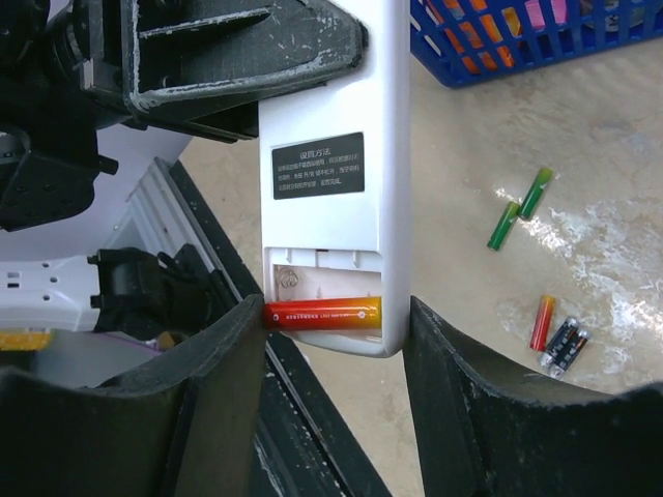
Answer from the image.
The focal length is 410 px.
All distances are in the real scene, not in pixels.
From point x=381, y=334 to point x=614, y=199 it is 27.9 cm.
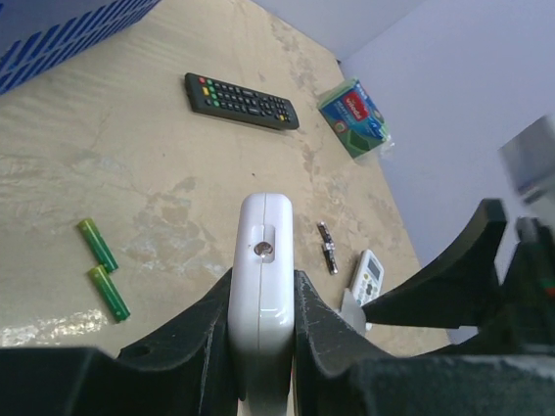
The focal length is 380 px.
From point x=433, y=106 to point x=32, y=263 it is 77.7 cm.
